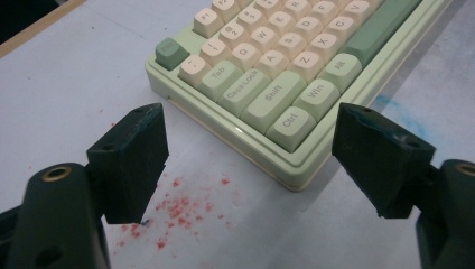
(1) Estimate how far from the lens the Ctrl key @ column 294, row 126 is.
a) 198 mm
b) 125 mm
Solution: b
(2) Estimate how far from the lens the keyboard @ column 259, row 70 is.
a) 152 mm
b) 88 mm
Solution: a
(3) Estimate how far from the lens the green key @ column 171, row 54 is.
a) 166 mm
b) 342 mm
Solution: a
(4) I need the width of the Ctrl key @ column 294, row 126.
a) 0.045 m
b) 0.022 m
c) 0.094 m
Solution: b
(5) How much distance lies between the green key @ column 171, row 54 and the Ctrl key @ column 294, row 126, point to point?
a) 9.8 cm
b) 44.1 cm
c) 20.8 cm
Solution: a
